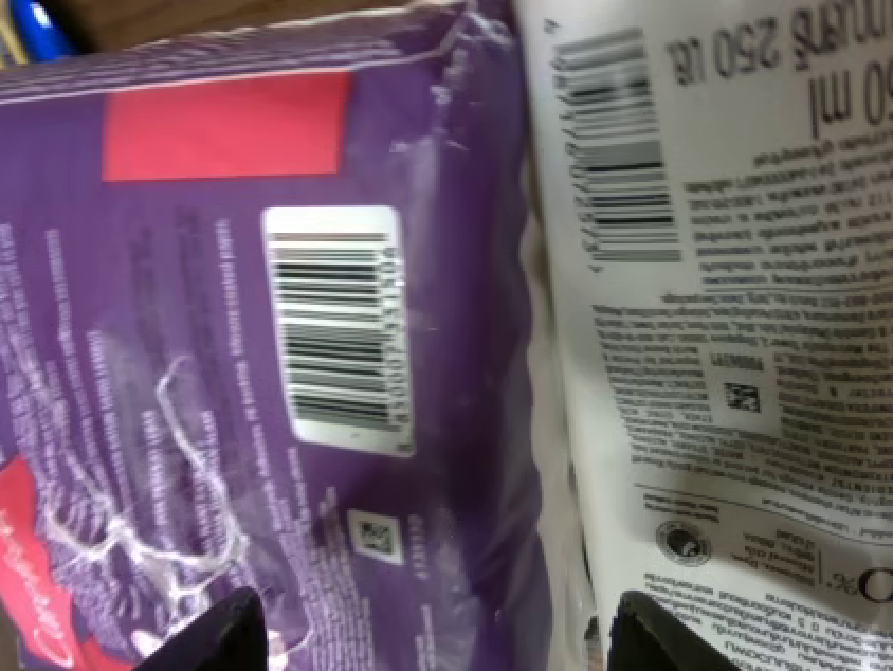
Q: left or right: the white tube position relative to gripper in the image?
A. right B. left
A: A
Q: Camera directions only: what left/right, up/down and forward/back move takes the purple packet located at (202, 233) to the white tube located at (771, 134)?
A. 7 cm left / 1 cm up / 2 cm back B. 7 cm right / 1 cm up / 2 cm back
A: B
